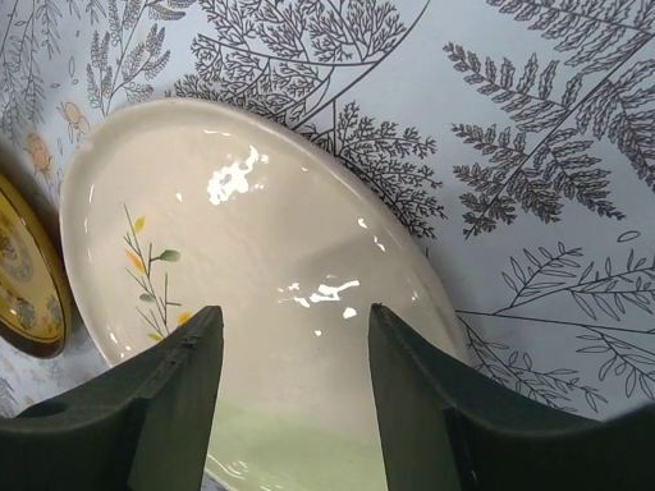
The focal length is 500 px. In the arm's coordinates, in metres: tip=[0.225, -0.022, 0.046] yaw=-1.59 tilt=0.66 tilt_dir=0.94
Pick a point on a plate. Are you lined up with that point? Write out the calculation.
Plate: pixel (261, 271)
Spot straight below the gripper: (345, 269)
Error right in the picture ≈ -0.036 m
Error up in the picture ≈ -0.013 m
Picture right, in the arm's axes = (cos(yaw), sin(yaw)) = (cos(-1.59), sin(-1.59)) = (-0.019, -1.000)
Picture up, in the arm's axes = (-sin(yaw), cos(yaw)) = (1.000, -0.019)
Move = error right × picture right + error up × picture up = -0.036 × (-0.019, -1.000) + (-0.013) × (1.000, -0.019) = (-0.012, 0.036) m
Goal = tip + move = (0.225, -0.022) + (-0.012, 0.036) = (0.213, 0.014) m
Length of the move = √((-0.012)² + 0.036²) = 0.038 m
Lined up (within 0.02 m)? 0.038 ≥ 0.02, so no
